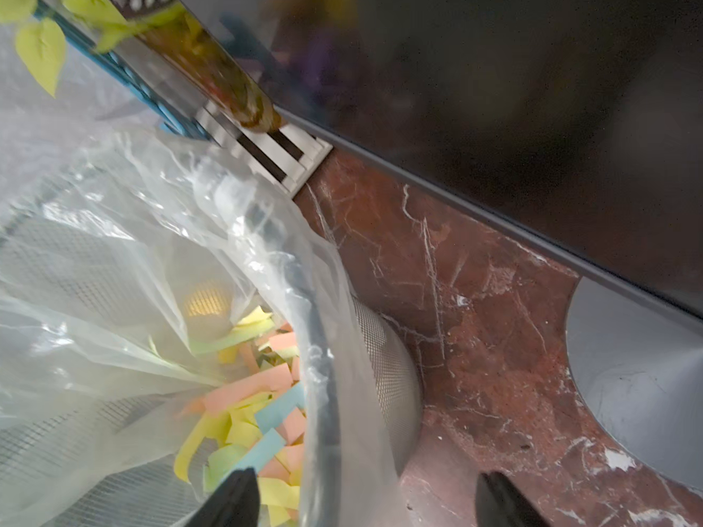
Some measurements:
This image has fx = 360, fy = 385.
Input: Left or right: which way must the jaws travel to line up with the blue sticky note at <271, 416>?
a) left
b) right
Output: a
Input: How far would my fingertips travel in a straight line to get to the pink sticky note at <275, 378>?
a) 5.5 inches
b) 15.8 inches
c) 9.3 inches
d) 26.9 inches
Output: c
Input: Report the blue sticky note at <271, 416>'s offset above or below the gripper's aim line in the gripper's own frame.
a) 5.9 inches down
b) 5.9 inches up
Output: a
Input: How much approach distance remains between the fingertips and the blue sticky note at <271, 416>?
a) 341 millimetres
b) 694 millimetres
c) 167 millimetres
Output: c
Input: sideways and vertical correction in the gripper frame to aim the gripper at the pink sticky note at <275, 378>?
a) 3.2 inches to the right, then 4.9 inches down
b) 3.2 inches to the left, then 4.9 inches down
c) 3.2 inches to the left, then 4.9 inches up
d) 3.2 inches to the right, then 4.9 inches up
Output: b
